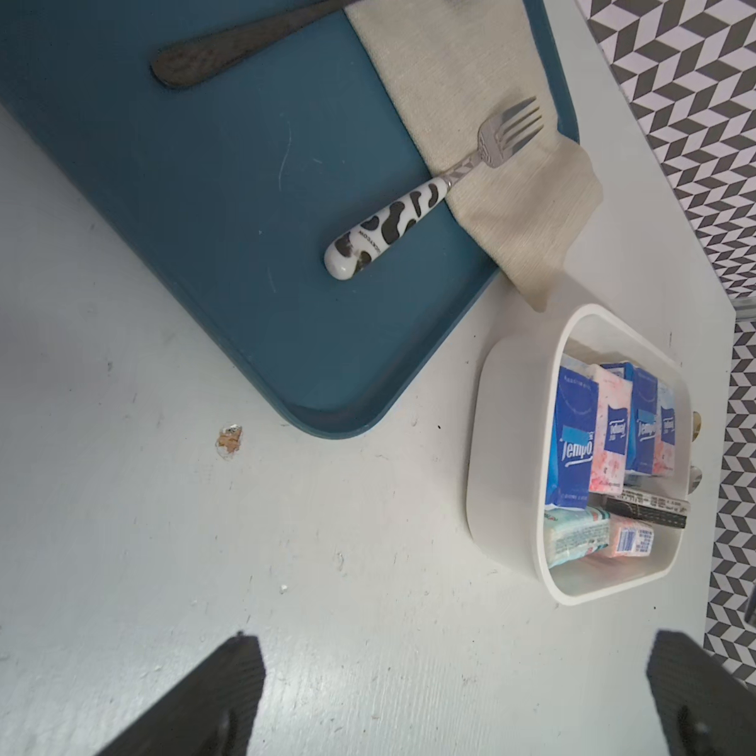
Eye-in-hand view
Input: The blue tray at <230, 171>: lateral and vertical shift needed to align the TCP? Answer in a sentence.
Output: Move 7.9 cm to the left and 8.7 cm up to align with the blue tray.
Input: Shift the hand to face the fork at <507, 132>: how much over and up or down? Tell me briefly.
Output: Correction is 5.0 cm to the right and 10.8 cm up.
Input: Looking at the image, how far left or right of the fingertips is the white storage box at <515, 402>? Reply in plain English.
Output: 5.1 cm to the right to line up with the white storage box.
Input: Tell me how much farther the gripper must advance to line up with the fork at <507, 132>. Tell me briefly.
Output: About 24.7 cm along the axis.
